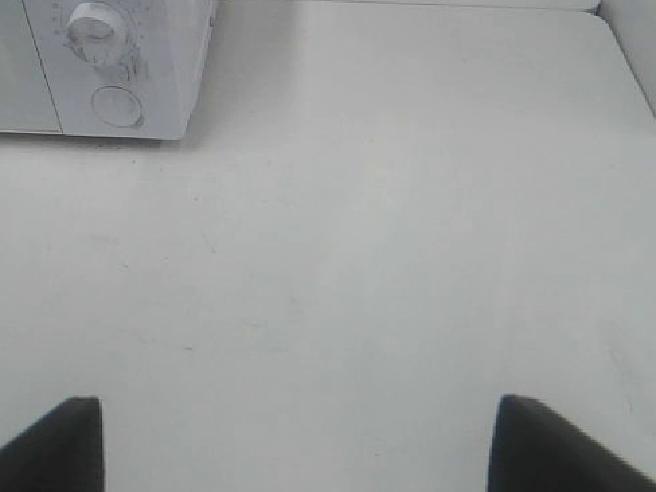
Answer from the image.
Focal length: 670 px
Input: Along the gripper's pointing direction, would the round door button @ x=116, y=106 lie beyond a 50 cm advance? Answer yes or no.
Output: no
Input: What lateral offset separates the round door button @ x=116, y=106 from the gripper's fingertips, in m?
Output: My estimate is 0.126 m to the left.
